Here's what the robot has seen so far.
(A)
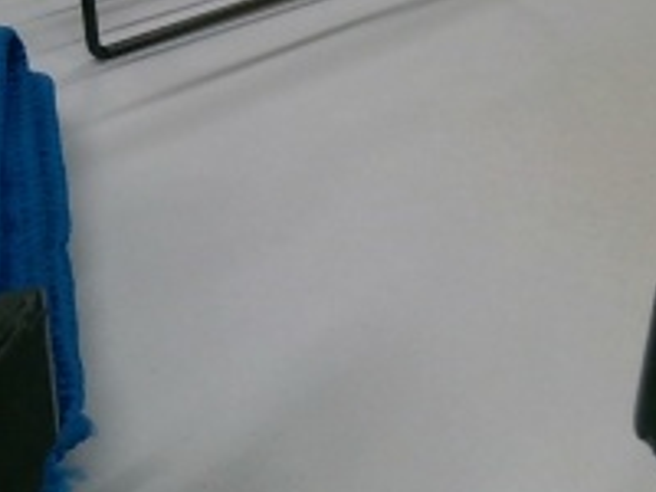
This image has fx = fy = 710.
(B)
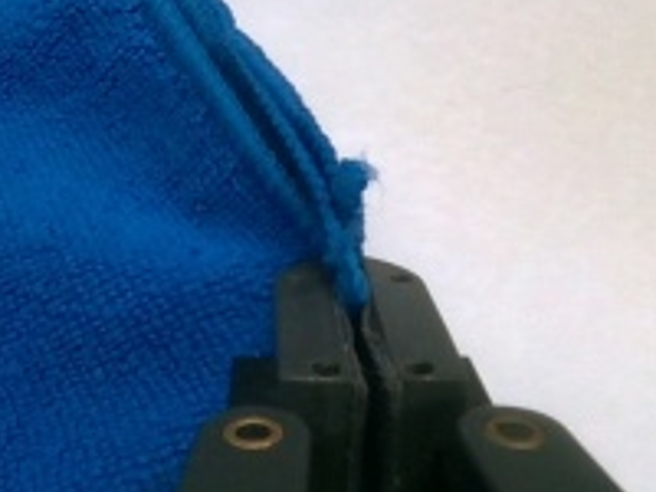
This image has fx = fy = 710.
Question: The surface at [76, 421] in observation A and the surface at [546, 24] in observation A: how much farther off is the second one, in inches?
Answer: From the viewpoint, the surface at [546, 24] in observation A is farther than the surface at [76, 421] in observation A by approximately 6.0 inches.

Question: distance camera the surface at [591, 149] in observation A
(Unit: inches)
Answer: The surface at [591, 149] in observation A appears at a camera distance of 9.8 inches.

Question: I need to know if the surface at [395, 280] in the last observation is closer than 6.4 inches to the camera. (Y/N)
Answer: Y.

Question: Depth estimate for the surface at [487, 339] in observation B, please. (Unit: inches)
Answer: From the lens, the surface at [487, 339] in observation B is about 6.6 inches away.

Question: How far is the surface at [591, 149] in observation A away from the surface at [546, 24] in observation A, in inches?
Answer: The surface at [591, 149] in observation A and the surface at [546, 24] in observation A sit about 3.0 inches from each other.

